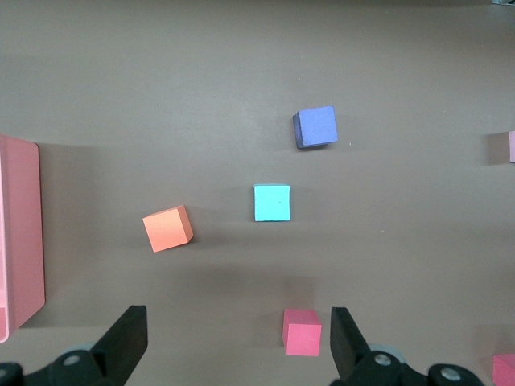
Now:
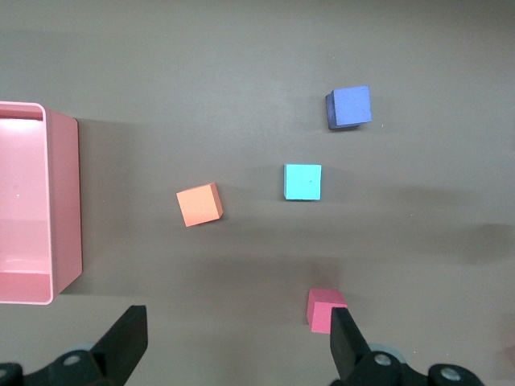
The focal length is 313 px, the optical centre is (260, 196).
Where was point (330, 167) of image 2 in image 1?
[299, 186]
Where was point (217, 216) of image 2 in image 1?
[186, 240]
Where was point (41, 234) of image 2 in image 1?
out of view
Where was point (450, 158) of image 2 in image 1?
[416, 174]
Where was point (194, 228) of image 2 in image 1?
[162, 253]
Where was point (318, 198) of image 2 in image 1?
[287, 218]
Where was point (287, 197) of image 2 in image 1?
[257, 218]
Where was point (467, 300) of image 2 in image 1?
[440, 314]
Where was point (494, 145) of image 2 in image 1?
[457, 161]
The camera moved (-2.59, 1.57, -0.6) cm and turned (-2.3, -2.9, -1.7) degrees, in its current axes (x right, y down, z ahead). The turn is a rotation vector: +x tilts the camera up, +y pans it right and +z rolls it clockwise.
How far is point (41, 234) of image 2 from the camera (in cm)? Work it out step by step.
In image 1: out of view, so can't triangulate
Depth by eye ≈ 59.4 cm
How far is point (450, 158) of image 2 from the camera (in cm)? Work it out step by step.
In image 1: (416, 174)
Lens distortion: small
With the camera's turn undone = (416, 174) rotated by (2.3, 2.9, 1.7) degrees = (438, 166)
Shift in x = 438 - 450 = -12 px
Pixels from centre = 438 - 260 = 178 px
Depth = (focal length · move right - pixels from centre · move ahead) / shift = (313 · (-2.59) - 178 · (-0.6)) / (-12) = (-810.67 - (-106.8)) / (-12) = -703.87 / (-12) = 58.7 cm
